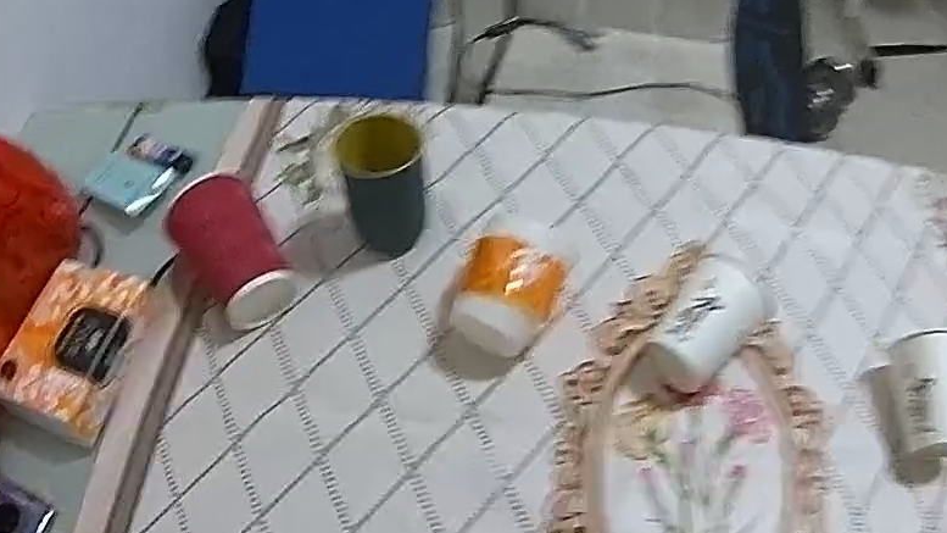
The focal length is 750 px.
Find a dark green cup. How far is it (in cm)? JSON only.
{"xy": [383, 182], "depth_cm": 54.1}
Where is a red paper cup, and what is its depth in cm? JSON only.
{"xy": [228, 249], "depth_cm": 55.3}
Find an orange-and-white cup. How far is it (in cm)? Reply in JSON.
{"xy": [508, 289], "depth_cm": 51.3}
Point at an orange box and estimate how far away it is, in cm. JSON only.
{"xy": [70, 353], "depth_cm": 53.6}
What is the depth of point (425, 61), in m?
1.064
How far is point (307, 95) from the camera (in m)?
1.085
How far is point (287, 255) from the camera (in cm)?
62.9
